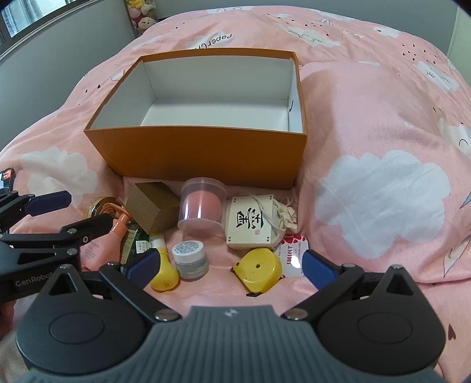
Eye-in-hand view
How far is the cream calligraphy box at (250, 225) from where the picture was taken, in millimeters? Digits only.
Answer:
269
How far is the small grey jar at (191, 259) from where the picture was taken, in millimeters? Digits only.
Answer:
244
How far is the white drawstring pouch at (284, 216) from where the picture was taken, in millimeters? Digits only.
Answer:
262
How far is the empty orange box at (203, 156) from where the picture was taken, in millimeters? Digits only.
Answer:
271
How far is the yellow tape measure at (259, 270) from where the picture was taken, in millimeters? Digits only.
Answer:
243
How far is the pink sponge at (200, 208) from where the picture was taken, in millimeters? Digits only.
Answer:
266
